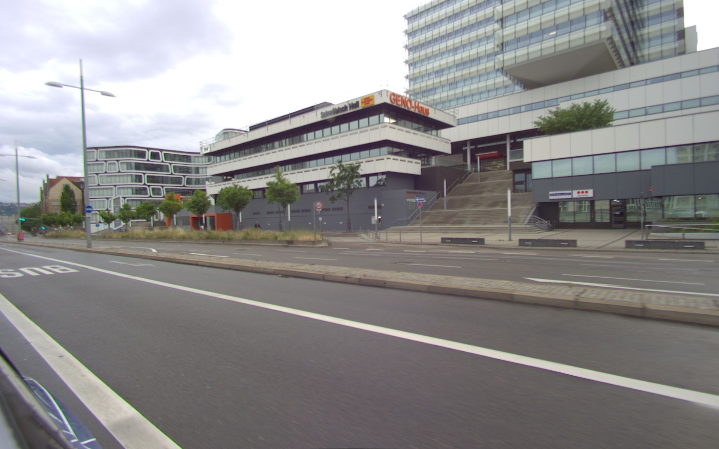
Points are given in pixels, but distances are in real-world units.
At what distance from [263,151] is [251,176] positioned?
6.17 metres

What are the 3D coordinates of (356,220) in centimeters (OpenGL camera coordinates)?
(33, 45, -5392)

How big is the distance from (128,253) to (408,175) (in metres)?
39.5

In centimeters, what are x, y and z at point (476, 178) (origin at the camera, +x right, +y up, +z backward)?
(1903, 671, -5774)

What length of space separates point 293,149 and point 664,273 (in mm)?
53787

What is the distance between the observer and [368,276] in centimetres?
930

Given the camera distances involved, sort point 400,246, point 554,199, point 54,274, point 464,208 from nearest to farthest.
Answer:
point 54,274
point 400,246
point 554,199
point 464,208

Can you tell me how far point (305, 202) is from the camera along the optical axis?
61.2 meters

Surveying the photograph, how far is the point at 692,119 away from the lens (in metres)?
30.6

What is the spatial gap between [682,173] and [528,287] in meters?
30.7

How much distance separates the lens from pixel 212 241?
3781 centimetres

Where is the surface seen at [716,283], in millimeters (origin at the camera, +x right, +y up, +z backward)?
(8459, -1359, -8709)

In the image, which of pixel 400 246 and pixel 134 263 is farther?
pixel 400 246

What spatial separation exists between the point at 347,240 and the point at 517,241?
14.0 m

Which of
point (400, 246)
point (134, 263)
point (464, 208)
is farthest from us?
point (464, 208)

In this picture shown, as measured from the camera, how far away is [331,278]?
10341 mm

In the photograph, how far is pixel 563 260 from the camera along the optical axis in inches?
559

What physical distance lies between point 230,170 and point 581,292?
74.1 meters

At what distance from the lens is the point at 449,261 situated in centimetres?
1440

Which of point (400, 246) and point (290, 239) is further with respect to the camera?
point (290, 239)

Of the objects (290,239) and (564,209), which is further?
(564,209)

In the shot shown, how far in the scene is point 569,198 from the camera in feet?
122

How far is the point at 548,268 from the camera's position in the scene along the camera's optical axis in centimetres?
1156
